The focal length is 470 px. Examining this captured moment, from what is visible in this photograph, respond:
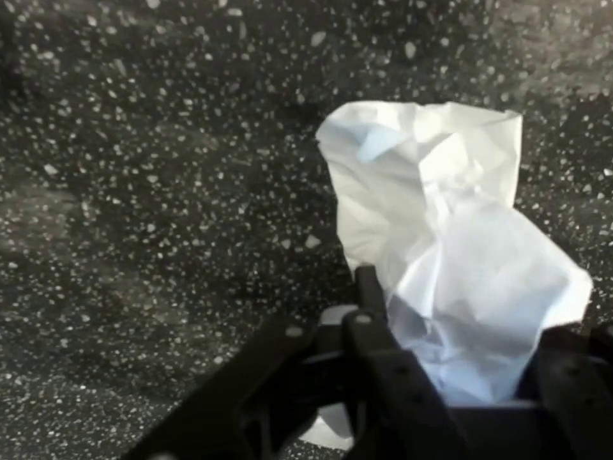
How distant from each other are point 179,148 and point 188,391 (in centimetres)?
11.8

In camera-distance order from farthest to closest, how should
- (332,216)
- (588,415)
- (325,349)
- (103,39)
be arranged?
(332,216) → (103,39) → (325,349) → (588,415)

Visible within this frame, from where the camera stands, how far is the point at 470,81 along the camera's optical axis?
13.8 centimetres

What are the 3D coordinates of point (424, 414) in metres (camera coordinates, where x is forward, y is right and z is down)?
(0.082, 0.021, 0.033)

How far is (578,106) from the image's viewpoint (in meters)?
0.139

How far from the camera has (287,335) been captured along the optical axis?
4.60 inches

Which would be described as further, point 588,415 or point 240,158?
point 240,158

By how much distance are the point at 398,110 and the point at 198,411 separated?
0.329 feet

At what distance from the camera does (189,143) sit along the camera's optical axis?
0.513 ft

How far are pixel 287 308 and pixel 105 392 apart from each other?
0.330 feet

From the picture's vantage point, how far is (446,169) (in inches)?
5.40

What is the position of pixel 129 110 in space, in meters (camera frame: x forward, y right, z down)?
(0.152, -0.055, -0.038)

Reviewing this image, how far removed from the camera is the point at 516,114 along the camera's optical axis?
141mm

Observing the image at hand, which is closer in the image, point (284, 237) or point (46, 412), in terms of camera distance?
point (284, 237)

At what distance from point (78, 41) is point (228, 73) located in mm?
44

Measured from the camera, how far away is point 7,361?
0.216m

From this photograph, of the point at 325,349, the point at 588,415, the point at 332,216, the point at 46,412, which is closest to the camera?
the point at 588,415

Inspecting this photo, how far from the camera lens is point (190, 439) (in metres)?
0.085

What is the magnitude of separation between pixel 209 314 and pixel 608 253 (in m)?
0.154

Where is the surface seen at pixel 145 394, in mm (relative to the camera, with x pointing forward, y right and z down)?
(221, -74, 76)

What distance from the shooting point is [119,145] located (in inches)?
6.24

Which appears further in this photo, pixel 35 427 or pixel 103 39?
pixel 35 427
